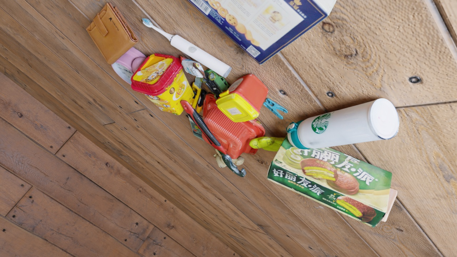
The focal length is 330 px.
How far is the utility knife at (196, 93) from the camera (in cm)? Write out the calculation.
Edge pixels: (197, 77), (194, 108)
Physical size parallel to the image plane ≈ 8.4 cm
Size in pixels = √((197 − 194)² + (108 − 77)²) = 31 px
Distance from the camera = focal length × physical size ÷ size in pixels = 330 × 8.4 ÷ 31 = 89.4 cm
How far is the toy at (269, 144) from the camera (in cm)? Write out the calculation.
Edge pixels: (249, 142), (281, 144)
Physical size parallel to the image plane ≈ 8.0 cm
Size in pixels = √((281 − 249)² + (144 − 142)²) = 32 px
Distance from the camera = focal length × physical size ÷ size in pixels = 330 × 8.0 ÷ 32 = 82.5 cm
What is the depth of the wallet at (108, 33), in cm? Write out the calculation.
Edge pixels: (98, 13), (124, 53)
Physical size parallel to the image plane ≈ 11.7 cm
Size in pixels = √((124 − 98)² + (53 − 13)²) = 48 px
Distance from the camera = focal length × physical size ÷ size in pixels = 330 × 11.7 ÷ 48 = 80.4 cm
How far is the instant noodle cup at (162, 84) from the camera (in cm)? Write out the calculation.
Edge pixels: (141, 64), (193, 101)
Physical size parallel to the image plane ≈ 15.8 cm
Size in pixels = √((193 − 141)² + (101 − 64)²) = 64 px
Distance from the camera = focal length × physical size ÷ size in pixels = 330 × 15.8 ÷ 64 = 81.5 cm
